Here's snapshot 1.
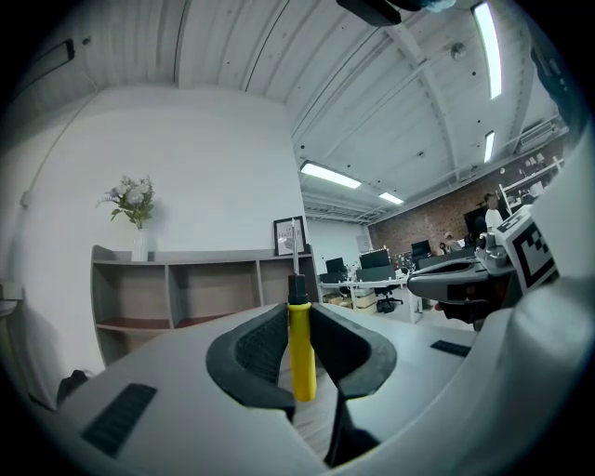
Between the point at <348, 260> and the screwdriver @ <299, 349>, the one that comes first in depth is the screwdriver @ <299, 349>.
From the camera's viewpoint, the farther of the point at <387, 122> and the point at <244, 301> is the point at <387, 122>.
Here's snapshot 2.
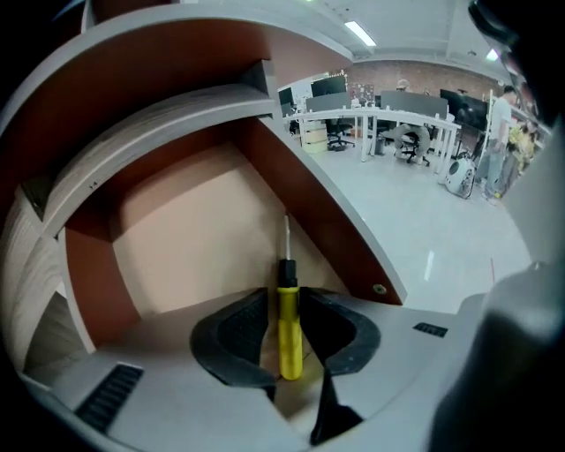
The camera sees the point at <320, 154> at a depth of 8 feet.
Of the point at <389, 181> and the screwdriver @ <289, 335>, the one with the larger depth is the point at <389, 181>.
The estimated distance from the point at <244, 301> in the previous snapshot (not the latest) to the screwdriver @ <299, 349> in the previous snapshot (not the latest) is 2 feet.
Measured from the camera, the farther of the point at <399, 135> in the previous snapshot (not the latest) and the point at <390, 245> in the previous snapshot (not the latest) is the point at <390, 245> in the previous snapshot (not the latest).
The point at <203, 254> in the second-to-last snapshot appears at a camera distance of 2 feet.
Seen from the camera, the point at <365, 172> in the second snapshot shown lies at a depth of 5 feet.
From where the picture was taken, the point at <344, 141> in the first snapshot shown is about 6 feet away.
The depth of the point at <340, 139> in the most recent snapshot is 9 feet.
